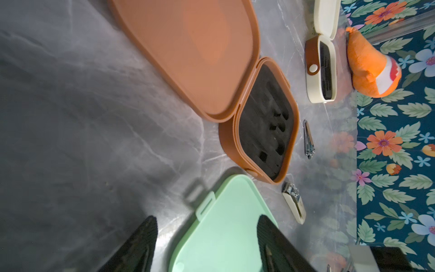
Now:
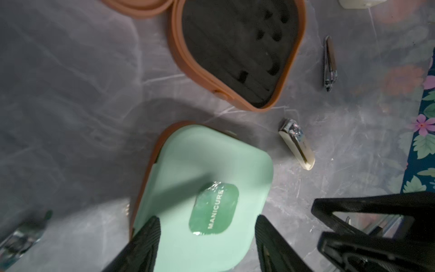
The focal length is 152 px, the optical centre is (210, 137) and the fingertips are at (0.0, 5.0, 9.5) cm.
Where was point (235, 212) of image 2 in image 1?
out of view
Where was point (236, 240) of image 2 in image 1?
out of view
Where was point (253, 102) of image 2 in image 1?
[270, 176]
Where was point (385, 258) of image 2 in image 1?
out of view
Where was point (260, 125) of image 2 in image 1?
[271, 189]
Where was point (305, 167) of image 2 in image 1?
[299, 222]
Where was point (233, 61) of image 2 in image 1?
[258, 146]
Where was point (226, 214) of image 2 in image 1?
out of view
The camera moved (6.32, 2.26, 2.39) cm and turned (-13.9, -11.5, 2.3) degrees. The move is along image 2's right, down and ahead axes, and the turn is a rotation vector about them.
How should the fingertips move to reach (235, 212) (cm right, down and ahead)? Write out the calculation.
Match in image 1: out of view, so can't triangulate
Depth ≈ 12.8 cm
Right of the camera ≈ 2.2 cm
Down from the camera ≈ 5.9 cm
From the fingertips = (right, down, depth) − fingertips = (2.2, 5.9, 12.8) − (0.0, 5.0, 9.5) = (2.2, 0.9, 3.3) cm
Between the fingers? no
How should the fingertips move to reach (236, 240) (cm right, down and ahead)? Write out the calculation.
Match in image 1: out of view, so can't triangulate
Depth ≈ 13.5 cm
Right of the camera ≈ 2.3 cm
Down from the camera ≈ 8.6 cm
From the fingertips = (right, down, depth) − fingertips = (2.3, 8.6, 13.5) − (0.0, 5.0, 9.5) = (2.3, 3.6, 4.0) cm
Between the fingers? no
